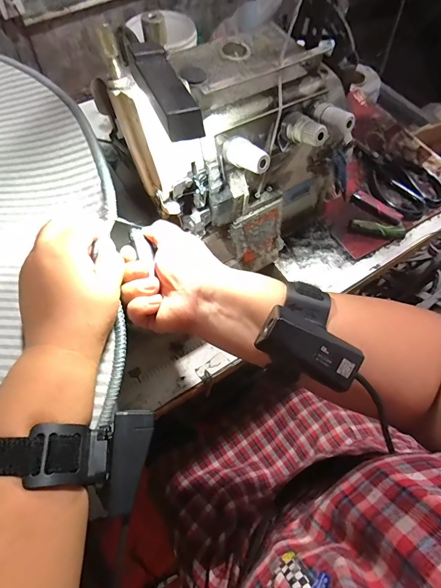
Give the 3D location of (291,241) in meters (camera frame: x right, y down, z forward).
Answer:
(0.102, -0.073, 0.481)

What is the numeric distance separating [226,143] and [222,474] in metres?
0.499

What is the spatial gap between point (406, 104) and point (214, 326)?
166.1 cm

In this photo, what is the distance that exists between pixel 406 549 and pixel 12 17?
6.134 ft

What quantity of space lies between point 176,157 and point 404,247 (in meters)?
0.372

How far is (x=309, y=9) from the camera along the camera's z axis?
1.202 feet

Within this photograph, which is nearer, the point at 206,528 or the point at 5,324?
the point at 5,324

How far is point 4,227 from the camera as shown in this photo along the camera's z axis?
34.3cm

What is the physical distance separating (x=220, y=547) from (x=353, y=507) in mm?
321

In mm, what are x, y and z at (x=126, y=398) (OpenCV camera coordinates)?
(-106, 118, 372)

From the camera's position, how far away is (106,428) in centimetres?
23.8

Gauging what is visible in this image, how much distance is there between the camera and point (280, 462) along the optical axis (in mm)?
569

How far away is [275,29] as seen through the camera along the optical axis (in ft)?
1.175

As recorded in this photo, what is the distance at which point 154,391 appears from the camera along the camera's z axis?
384 mm

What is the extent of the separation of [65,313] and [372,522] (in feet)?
0.808

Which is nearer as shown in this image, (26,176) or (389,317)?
(389,317)

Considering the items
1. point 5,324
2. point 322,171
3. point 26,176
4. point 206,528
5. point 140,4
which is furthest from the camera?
point 140,4

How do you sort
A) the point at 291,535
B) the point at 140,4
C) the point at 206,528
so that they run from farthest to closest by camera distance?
the point at 140,4
the point at 206,528
the point at 291,535

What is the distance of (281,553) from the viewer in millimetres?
222

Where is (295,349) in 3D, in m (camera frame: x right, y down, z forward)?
(0.049, 0.036, 0.211)

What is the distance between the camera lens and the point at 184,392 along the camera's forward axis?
387 mm

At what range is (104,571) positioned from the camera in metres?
0.846
